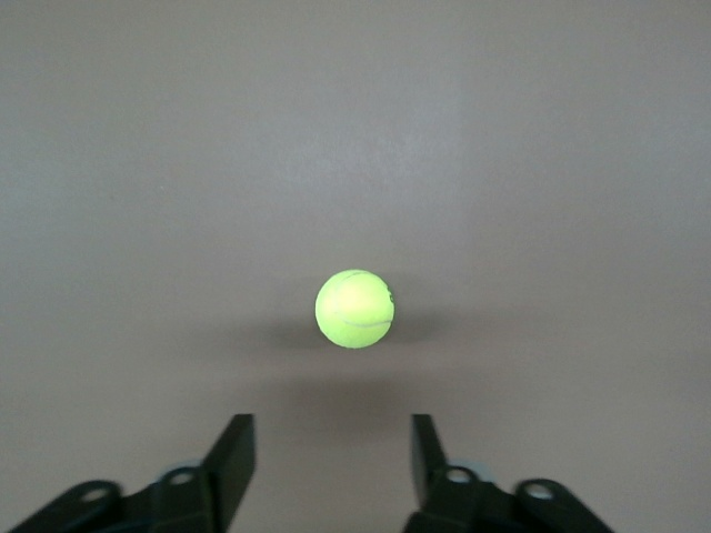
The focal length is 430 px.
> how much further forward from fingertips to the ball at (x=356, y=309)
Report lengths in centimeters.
19.2
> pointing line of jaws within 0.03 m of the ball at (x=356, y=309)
Yes.
